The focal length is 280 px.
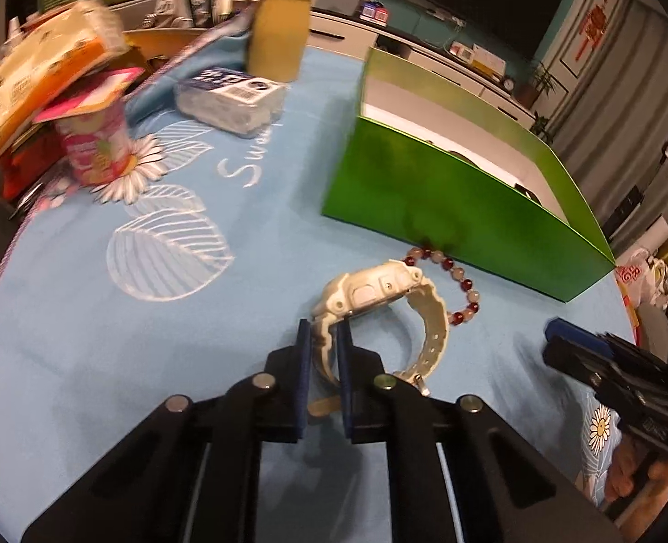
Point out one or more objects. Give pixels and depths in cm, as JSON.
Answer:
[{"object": "bench", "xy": [138, 331], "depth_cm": 10.8}, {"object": "white watch", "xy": [381, 295], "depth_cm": 11.4}]

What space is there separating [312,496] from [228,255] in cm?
12.8

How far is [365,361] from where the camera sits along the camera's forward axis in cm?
9.1

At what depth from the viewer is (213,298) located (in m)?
0.13

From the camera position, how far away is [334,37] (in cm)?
122.6

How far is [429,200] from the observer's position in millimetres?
154

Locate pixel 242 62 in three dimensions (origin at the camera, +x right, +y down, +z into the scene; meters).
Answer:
(-0.104, -0.242, 0.247)

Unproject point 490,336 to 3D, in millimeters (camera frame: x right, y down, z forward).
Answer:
(108, 46, 169)

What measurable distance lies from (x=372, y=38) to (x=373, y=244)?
5.648ft

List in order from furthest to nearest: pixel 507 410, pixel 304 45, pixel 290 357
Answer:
pixel 304 45
pixel 507 410
pixel 290 357

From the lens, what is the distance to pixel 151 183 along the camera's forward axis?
0.490ft

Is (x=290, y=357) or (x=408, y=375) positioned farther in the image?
(x=408, y=375)

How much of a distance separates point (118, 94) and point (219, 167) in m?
0.09

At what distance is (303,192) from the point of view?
18.3 cm

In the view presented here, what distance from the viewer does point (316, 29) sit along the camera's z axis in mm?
1171

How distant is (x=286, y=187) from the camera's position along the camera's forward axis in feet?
0.60

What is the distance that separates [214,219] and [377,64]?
0.24 meters

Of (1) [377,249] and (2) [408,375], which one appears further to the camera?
(1) [377,249]
